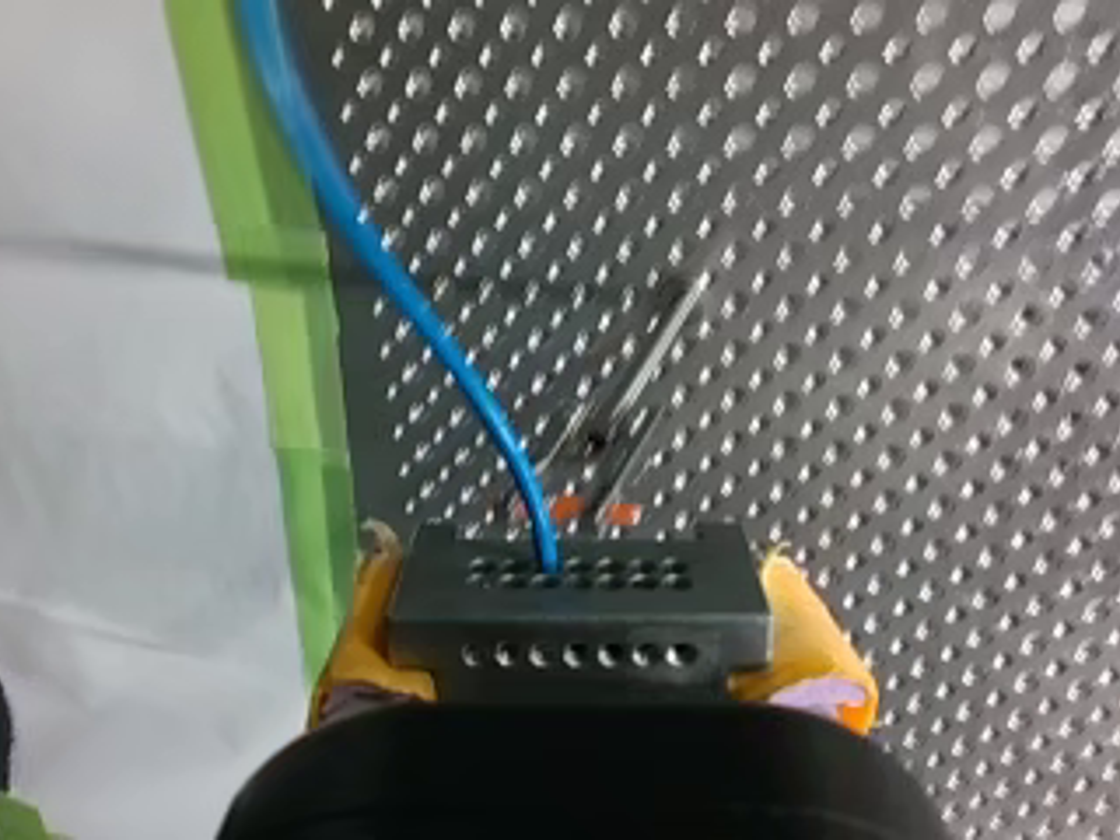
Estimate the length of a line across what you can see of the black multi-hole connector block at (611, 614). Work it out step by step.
True size ~ 4.1 cm
Edges: (390, 614), (768, 614)
Apparent size = 768 - 390 = 378 px
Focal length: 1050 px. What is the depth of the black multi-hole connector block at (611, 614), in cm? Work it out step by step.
Distance = focal length * true size / apparent size = 1050 * 4.1 / 378 = 11.4 cm
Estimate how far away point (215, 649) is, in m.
0.595
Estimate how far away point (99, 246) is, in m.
0.481
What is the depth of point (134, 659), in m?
0.629
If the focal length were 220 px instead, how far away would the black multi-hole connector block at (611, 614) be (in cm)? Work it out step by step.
Distance = focal length * true size / apparent size = 220 * 4.1 / 378 = 2.4 cm
